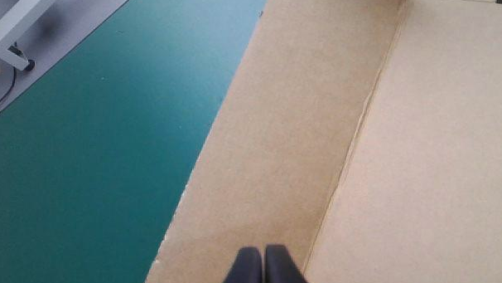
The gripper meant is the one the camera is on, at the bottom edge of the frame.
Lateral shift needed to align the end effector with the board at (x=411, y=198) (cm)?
10.2 cm right
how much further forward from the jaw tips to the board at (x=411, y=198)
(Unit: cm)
Approximately 14.7 cm
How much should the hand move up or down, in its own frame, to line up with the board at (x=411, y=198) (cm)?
4.4 cm down
